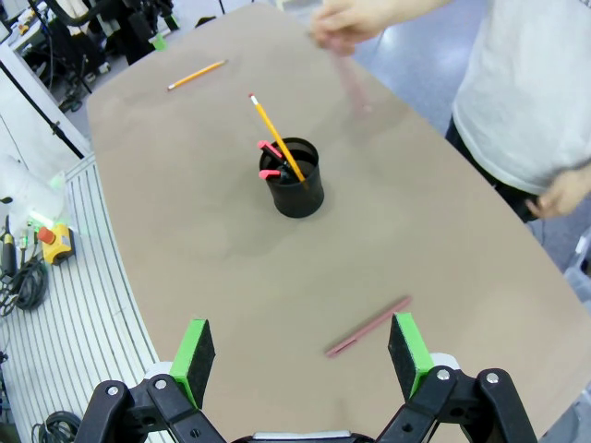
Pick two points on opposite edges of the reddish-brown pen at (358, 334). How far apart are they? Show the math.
True size ≈ 14.0 cm
Endpoints: (327, 356), (411, 298)
Size in the image = sqrt((411 - 327)^2 + (356 - 298)^2) = 102 px
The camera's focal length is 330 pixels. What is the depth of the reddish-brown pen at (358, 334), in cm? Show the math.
Depth = focal length * true size / size in the image = 330 * 14.0 / 102 = 45.3 cm
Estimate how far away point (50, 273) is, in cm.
71.6
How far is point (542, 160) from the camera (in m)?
0.511
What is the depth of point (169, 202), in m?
0.575
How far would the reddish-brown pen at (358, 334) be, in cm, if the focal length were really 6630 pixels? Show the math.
Depth = focal length * true size / size in the image = 6630 * 14.0 / 102 = 910.0 cm
